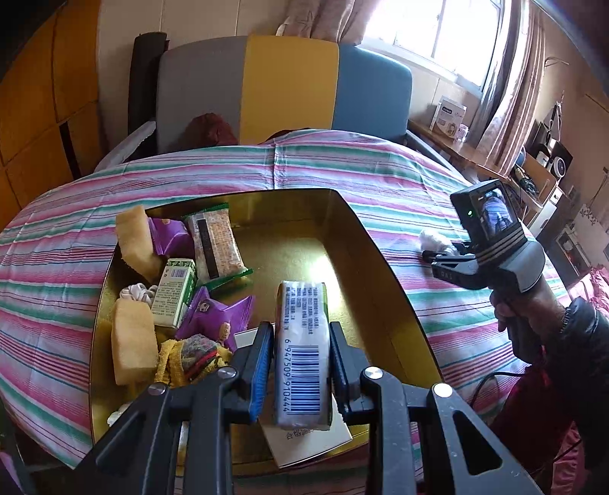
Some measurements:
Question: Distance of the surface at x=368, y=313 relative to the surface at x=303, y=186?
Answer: Roughly 255 millimeters.

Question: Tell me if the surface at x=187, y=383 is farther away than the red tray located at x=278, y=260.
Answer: I don't see the red tray anywhere in the frame.

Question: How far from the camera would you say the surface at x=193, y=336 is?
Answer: 167 millimeters or so.

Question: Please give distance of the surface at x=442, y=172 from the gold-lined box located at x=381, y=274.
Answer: Roughly 525 millimeters.

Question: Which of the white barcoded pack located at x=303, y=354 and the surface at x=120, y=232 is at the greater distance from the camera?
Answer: That's the surface at x=120, y=232.

